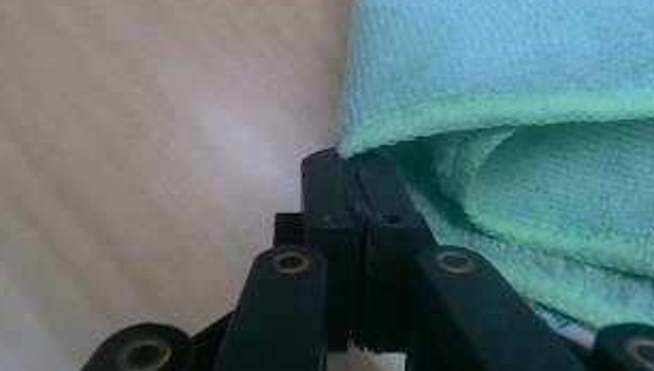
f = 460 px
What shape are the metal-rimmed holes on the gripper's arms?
They are round.

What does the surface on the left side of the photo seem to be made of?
It seems to be made of wood or a wood-look material.

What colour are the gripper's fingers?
The gripper's fingers are black.

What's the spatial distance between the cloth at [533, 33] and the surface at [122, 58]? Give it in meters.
0.119

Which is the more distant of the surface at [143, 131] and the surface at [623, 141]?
surface at [143, 131]

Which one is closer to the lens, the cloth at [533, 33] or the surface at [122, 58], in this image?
cloth at [533, 33]

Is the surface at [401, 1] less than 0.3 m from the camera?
yep

